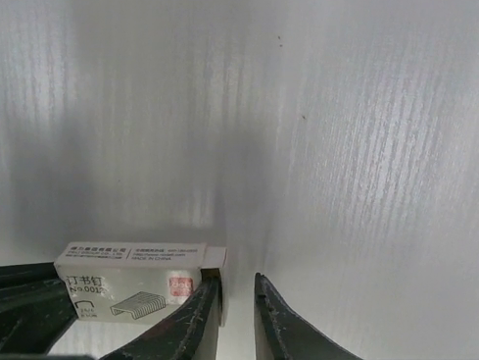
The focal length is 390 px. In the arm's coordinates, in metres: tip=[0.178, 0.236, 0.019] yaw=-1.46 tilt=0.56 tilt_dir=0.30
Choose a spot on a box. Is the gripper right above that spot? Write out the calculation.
Box: pixel (129, 282)
Where the gripper would land: (238, 275)
Gap right in the image ≈ -0.037 m
Gap up in the image ≈ 0.005 m
Image right, in the arm's axes = (cos(yaw), sin(yaw)) = (cos(-1.46), sin(-1.46)) = (0.111, -0.994)
Image up, in the arm's axes = (-sin(yaw), cos(yaw)) = (0.994, 0.111)
Move = gap right · image right + gap up · image up = -0.037 · (0.111, -0.994) + 0.005 · (0.994, 0.111) = (0.001, 0.037) m
Target = tip + move = (0.178, 0.236) + (0.001, 0.037) = (0.179, 0.273) m
Distance to move = √(0.001² + 0.037²) = 0.037 m
Lined up (within 0.02 m)? 0.037 ≥ 0.02, so no
